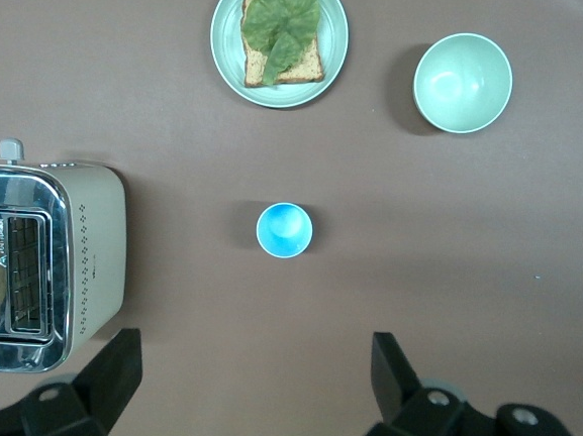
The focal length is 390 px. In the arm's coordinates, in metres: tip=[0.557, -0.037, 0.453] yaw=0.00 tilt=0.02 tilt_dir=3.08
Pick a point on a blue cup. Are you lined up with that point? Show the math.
Blue cup: pixel (284, 226)
Going straight down, the gripper lands at: (281, 220)
Offset right in the picture ≈ 0.005 m
Offset up in the picture ≈ -0.010 m
Picture right, in the arm's axes = (cos(yaw), sin(yaw)) = (cos(0.00), sin(0.00)) = (1.000, 0.000)
Picture up, in the arm's axes = (-sin(yaw), cos(yaw)) = (0.000, 1.000)
Move = offset right * picture right + offset up * picture up = 0.005 * (1.000, 0.000) + (-0.010) * (0.000, 1.000) = (0.005, -0.010) m
Target = tip + move = (0.557, -0.037) + (0.005, -0.010) = (0.562, -0.047) m
Length of the move = sqrt(0.005^2 + (-0.010)^2) = 0.011 m
Lined up (within 0.02 m)? 0.011 < 0.02, so yes
